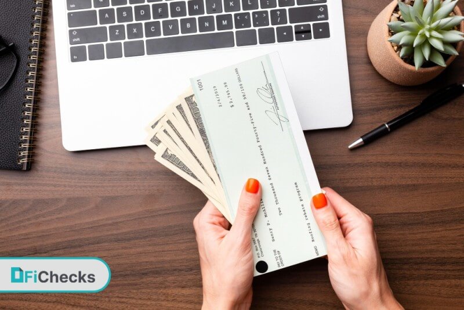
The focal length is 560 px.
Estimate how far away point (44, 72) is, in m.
0.608
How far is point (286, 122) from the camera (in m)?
0.548
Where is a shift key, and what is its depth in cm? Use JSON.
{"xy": [308, 14], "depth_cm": 57.1}
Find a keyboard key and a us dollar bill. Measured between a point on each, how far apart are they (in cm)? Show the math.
Keyboard key: pixel (190, 43), depth ≈ 57.4 cm
Us dollar bill: pixel (199, 125), depth ≈ 56.1 cm
Offset across the image ≈ 8.6 cm
Depth offset = 57.4 − 56.1 = 1.3 cm
Straight-line distance = √(offset across the image² + depth offset²) = √(8.6² + 1.3²) = 8.7 cm
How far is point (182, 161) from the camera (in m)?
0.564
